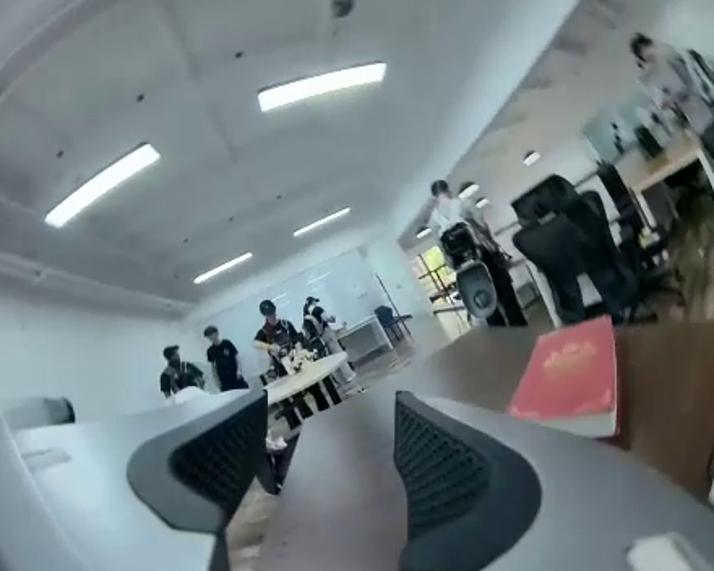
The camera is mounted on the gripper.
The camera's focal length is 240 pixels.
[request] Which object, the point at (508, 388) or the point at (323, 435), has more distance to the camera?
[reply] point at (323, 435)
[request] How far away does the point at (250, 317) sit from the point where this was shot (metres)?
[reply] 5.30
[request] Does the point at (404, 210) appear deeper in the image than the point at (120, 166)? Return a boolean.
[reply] True
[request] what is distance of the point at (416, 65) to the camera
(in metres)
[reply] 2.70
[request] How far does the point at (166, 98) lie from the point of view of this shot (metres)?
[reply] 1.67
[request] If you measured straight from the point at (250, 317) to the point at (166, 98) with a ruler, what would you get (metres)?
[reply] 4.53
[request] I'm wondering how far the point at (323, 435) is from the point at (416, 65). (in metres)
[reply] 4.17
